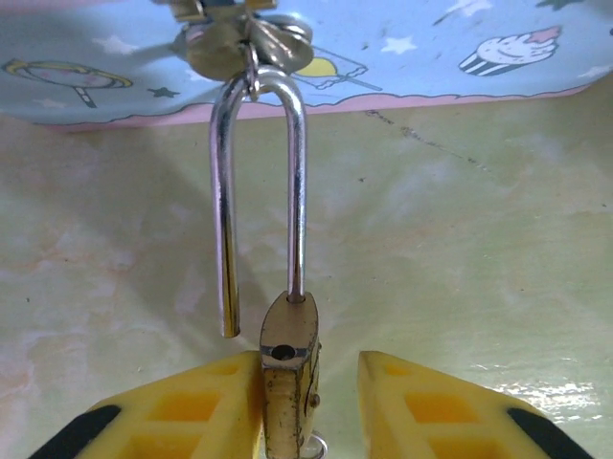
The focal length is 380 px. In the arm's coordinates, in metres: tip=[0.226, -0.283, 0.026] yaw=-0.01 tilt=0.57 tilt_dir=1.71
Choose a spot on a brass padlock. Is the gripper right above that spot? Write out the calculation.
Brass padlock: at (289, 368)
Where the gripper would land: (310, 346)
Gap right in the image ≈ -0.002 m
Gap up in the image ≈ 0.001 m
Image right, in the arm's axes = (cos(yaw), sin(yaw)) = (cos(-0.01), sin(-0.01)) = (1.000, -0.010)
Image up, in the arm's axes = (-sin(yaw), cos(yaw)) = (0.010, 1.000)
Move = gap right × image right + gap up × image up = -0.002 × (1.000, -0.010) + 0.001 × (0.010, 1.000) = (-0.002, 0.001) m
New position = tip + move = (0.226, -0.283) + (-0.002, 0.001) = (0.224, -0.282) m
Distance to move = √((-0.002)² + 0.001²) = 0.002 m
Lined up (within 0.02 m)? 0.002 < 0.02, so yes
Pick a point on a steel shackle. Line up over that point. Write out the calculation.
Steel shackle: at (259, 191)
Where the gripper would land: (310, 346)
Gap right in the image ≈ -0.017 m
Gap up in the image ≈ 0.041 m
Image right, in the arm's axes = (cos(yaw), sin(yaw)) = (cos(-0.01), sin(-0.01)) = (1.000, -0.010)
Image up, in the arm's axes = (-sin(yaw), cos(yaw)) = (0.010, 1.000)
Move = gap right × image right + gap up × image up = -0.017 × (1.000, -0.010) + 0.041 × (0.010, 1.000) = (-0.017, 0.041) m
New position = tip + move = (0.226, -0.283) + (-0.017, 0.041) = (0.209, -0.242) m
Distance to move = √((-0.017)² + 0.041²) = 0.044 m
Lined up before moving (within 0.02 m)? 0.044 ≥ 0.02, so no
